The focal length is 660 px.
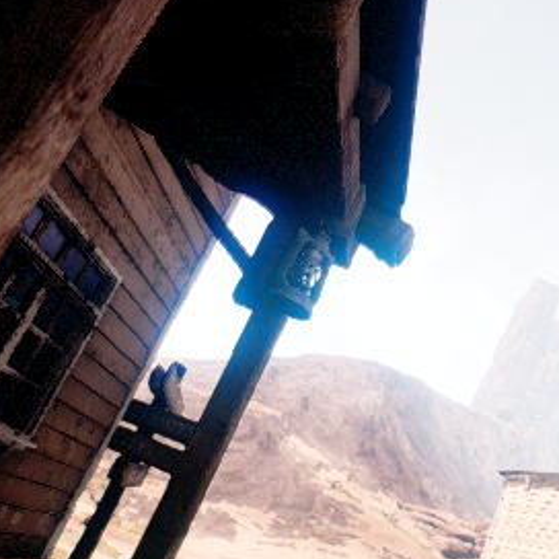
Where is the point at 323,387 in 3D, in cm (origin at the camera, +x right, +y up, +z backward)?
(448, -1048, -6187)

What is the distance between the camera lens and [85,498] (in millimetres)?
35102

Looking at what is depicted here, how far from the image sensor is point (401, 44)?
2.54 m

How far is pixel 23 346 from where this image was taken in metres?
6.93

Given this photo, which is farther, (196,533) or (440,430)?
(440,430)

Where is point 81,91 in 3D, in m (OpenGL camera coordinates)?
(-0.40, 0.39, -1.53)

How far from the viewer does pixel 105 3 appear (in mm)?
1541

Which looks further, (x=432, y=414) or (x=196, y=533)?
(x=432, y=414)

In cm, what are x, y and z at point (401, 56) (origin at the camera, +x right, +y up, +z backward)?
(49, 84, -259)

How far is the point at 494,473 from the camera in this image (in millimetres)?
74154

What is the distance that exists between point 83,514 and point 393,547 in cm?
1638

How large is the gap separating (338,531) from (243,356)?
34.7 meters

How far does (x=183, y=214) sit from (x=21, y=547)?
3.21m

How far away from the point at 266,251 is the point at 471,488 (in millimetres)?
71832

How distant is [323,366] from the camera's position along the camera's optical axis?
65.5 m

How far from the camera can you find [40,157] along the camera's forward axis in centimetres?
147

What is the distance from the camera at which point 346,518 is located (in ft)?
123

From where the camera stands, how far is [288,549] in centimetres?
3151

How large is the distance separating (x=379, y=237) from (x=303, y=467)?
42692mm

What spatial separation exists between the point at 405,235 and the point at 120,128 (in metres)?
2.56
